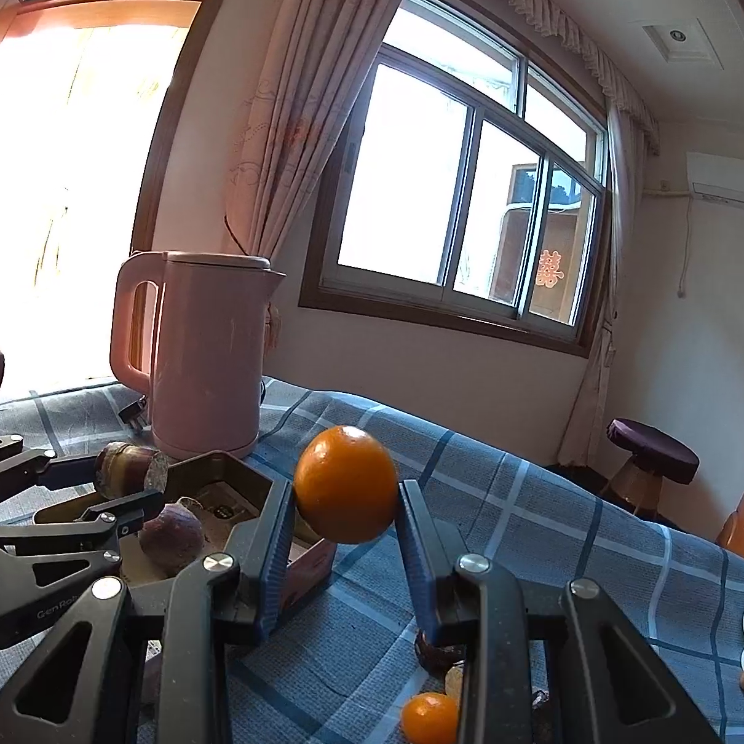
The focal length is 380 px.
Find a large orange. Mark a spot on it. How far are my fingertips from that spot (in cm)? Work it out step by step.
Where the fingertips would meet: at (344, 497), depth: about 12.9 cm
Large orange: at (345, 484), depth: about 10.9 cm
Forward = object depth - fingertip depth = 10.9 - 12.9 = -2.0 cm
Right of the fingertips: about 0.0 cm
Down from the fingertips: about -1.0 cm
Straight-line distance = sqrt(forward^2 + right^2 + down^2) = sqrt((-2.0)^2 + 0.0^2 + (-1.0)^2) = 2.2 cm
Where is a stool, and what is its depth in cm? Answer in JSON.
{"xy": [660, 457], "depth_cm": 134.6}
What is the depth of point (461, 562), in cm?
7.6
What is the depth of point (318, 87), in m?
0.829
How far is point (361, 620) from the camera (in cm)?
24.5
